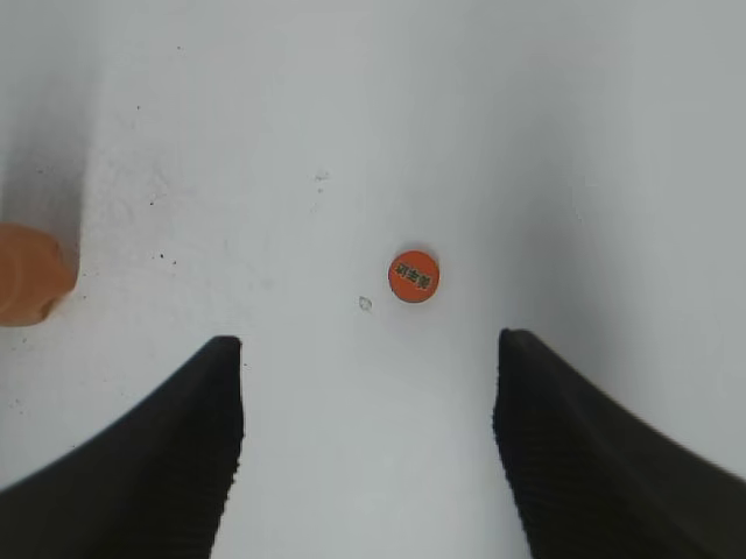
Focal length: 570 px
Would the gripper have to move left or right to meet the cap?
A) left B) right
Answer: B) right
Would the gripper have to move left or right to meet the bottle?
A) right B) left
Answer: B) left
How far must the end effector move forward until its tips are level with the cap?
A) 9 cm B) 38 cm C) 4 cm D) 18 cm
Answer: D) 18 cm
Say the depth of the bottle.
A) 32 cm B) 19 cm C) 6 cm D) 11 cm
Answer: A) 32 cm
